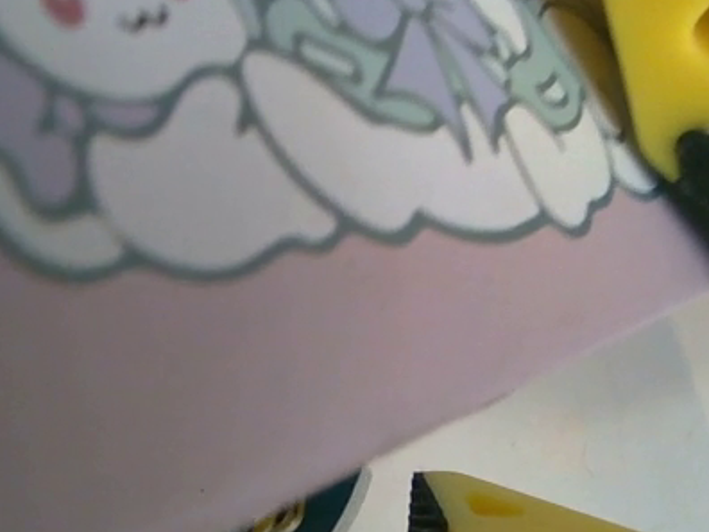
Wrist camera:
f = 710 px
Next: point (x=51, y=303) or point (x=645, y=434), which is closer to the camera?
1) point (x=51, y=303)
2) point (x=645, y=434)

1)

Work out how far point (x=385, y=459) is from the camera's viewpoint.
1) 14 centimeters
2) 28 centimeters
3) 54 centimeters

1)

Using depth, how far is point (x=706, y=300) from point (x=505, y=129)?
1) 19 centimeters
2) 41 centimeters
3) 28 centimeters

3)

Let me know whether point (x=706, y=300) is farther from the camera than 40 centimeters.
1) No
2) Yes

1)

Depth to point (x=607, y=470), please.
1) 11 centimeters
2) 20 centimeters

2)

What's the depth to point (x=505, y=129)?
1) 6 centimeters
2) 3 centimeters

1)

